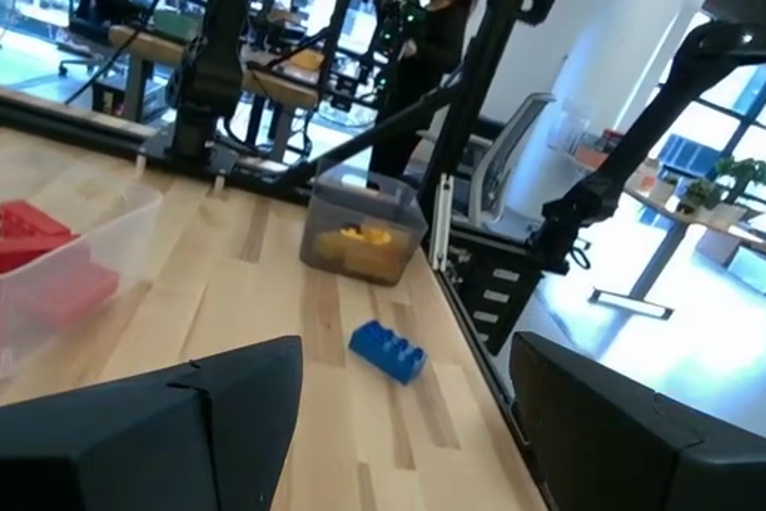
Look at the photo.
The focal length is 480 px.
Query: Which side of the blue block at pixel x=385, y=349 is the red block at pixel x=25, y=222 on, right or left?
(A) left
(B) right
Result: A
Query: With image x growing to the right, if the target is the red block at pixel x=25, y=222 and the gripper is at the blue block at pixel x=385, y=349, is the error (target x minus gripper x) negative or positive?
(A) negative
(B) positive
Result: A
